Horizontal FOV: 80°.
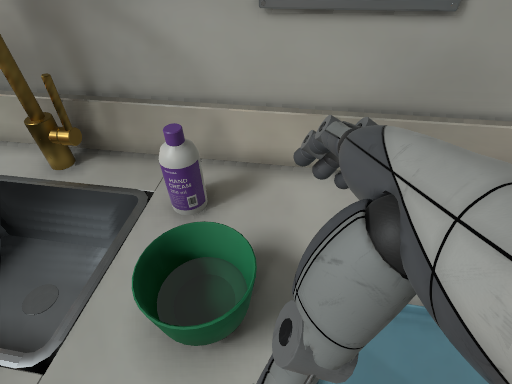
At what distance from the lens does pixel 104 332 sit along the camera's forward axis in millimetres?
318

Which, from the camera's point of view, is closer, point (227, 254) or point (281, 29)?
point (227, 254)

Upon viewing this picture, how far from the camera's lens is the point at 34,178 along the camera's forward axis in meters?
0.505

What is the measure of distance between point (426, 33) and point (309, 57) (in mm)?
141

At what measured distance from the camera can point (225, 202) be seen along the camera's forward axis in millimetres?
456

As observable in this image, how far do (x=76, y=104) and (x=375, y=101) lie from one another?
473mm

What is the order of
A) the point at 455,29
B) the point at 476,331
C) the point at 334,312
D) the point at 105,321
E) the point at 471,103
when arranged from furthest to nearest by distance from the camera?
the point at 471,103, the point at 455,29, the point at 105,321, the point at 334,312, the point at 476,331

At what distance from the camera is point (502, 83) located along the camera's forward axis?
390mm

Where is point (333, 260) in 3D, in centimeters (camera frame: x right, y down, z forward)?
(2.2, 1.9, 8.5)

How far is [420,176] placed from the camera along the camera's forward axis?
7.7 centimetres

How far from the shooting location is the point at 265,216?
1.423 ft

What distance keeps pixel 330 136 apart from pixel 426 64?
0.323 metres

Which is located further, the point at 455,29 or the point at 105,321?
the point at 455,29

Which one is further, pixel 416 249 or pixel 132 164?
pixel 132 164

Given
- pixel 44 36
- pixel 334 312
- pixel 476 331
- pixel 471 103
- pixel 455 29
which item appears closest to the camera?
pixel 476 331

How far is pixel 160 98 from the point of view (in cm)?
48.9

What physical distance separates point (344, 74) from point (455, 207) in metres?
0.397

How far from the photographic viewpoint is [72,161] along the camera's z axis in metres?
0.529

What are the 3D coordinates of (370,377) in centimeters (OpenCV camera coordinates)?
(10.5, 17.1, 28.0)

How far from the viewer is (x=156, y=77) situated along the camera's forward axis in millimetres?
466

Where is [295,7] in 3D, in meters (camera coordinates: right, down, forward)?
(0.047, -0.219, 0.362)

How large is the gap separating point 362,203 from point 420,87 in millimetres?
401

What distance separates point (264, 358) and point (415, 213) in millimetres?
276
